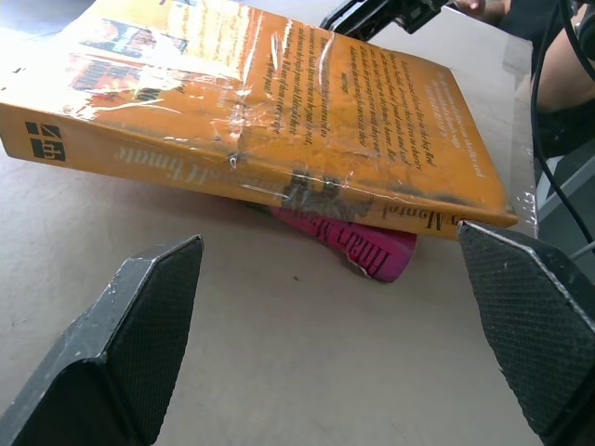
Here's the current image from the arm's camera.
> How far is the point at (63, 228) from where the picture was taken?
16.3 centimetres
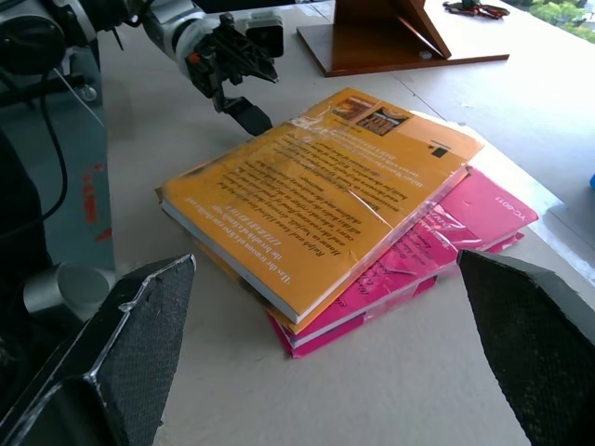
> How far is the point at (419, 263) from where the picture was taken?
24.5 centimetres
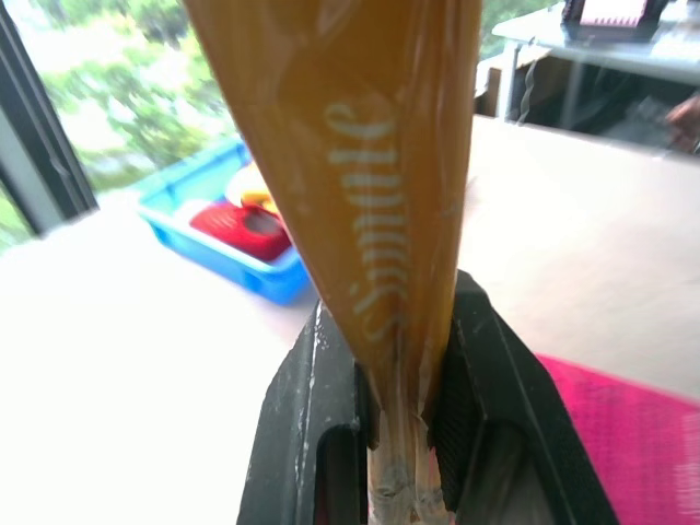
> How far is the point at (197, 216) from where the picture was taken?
43.1 centimetres
